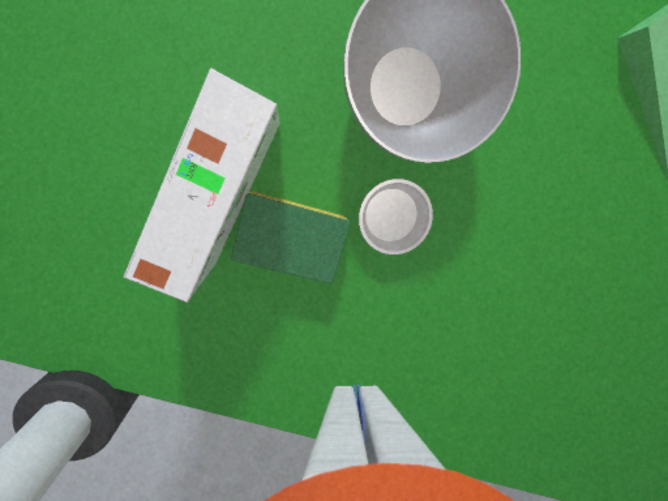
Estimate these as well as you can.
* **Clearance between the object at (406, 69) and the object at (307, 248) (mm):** 68
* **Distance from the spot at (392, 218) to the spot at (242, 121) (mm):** 179
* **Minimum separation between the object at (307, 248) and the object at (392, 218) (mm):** 10
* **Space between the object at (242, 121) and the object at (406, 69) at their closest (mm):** 53
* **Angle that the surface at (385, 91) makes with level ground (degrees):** 0
